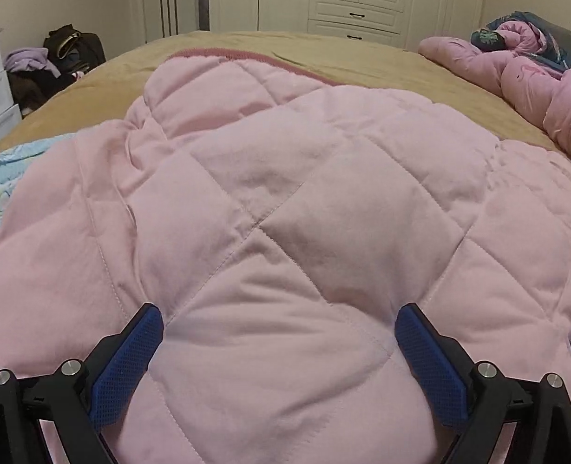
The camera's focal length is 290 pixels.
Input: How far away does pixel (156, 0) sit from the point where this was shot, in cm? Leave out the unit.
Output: 188
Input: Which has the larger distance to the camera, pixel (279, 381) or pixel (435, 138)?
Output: pixel (435, 138)
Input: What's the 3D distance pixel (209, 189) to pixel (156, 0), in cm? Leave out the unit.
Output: 308
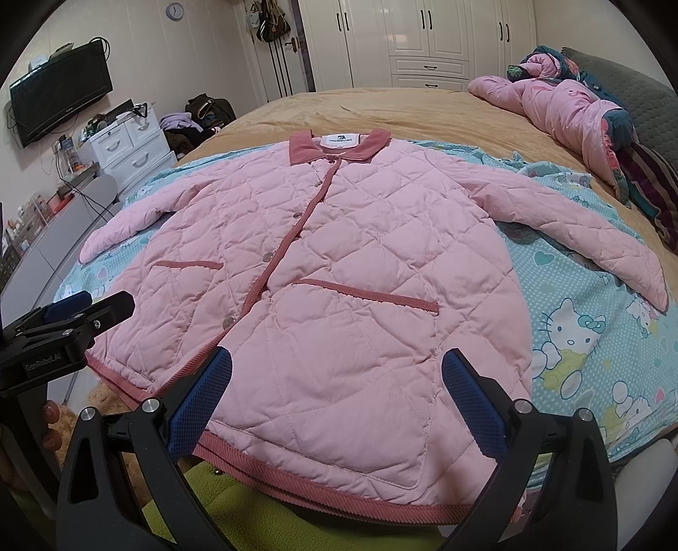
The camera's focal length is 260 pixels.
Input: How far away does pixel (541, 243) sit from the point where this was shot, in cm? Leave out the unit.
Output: 28
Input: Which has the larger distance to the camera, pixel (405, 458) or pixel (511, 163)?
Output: pixel (511, 163)
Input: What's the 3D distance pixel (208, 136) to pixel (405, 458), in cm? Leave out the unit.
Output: 208
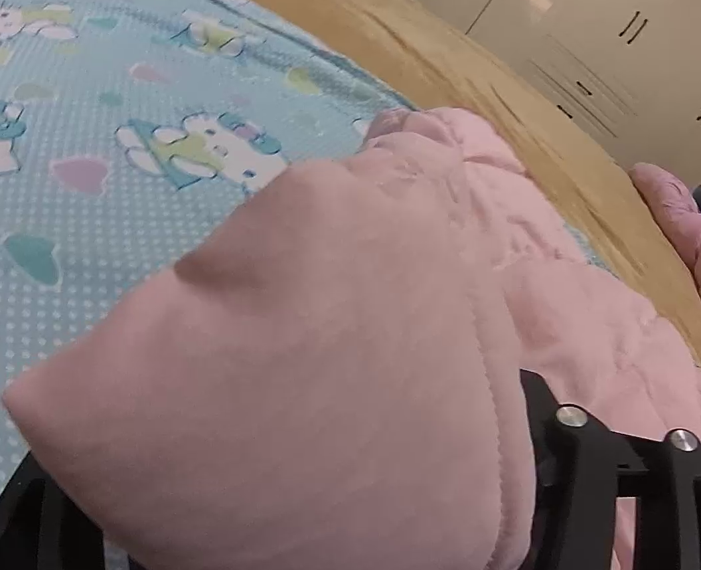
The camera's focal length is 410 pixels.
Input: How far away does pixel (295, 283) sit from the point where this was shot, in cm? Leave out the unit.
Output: 7
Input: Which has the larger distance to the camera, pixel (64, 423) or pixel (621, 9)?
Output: pixel (621, 9)
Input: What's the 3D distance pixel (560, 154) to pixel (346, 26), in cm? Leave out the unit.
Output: 57
